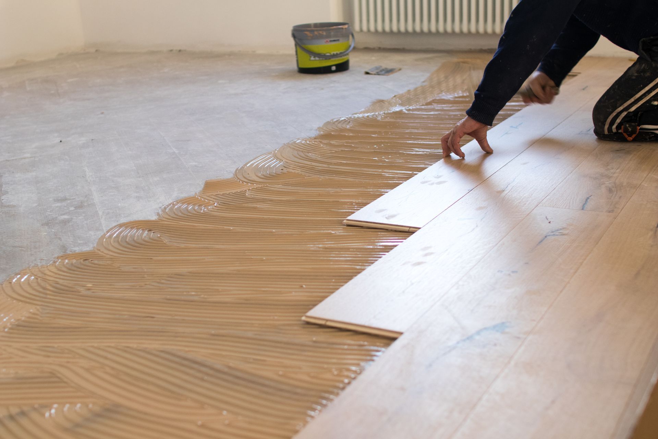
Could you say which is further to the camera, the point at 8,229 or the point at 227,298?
the point at 8,229

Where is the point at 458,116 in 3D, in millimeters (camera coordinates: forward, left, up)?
(2727, -586, 466)

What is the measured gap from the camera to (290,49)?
17.1ft

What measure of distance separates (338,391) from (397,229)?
2.13ft

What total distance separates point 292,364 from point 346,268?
384 millimetres

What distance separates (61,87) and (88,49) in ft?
7.12

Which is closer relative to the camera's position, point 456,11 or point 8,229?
point 8,229

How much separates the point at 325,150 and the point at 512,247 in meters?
1.13

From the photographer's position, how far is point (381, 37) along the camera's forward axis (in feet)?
16.7

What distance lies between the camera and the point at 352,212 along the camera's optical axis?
1.71m

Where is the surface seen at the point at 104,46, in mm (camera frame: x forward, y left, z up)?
(6031, 2250, 1732)

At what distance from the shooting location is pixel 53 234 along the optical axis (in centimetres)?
171

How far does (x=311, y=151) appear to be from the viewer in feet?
7.68

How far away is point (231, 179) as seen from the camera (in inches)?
81.4

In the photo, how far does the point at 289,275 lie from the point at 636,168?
3.77 ft

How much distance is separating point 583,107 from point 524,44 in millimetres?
1059

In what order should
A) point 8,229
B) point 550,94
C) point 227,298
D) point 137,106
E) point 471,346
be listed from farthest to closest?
point 137,106 > point 550,94 > point 8,229 > point 227,298 > point 471,346

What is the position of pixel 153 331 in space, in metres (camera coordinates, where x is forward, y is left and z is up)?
(1.19, 0.35, -0.22)

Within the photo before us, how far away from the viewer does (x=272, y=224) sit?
168 cm

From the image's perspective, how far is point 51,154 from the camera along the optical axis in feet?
8.32

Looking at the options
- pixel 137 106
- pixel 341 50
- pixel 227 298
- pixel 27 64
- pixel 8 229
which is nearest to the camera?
pixel 227 298

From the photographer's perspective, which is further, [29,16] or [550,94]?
[29,16]

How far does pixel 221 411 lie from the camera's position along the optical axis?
94cm
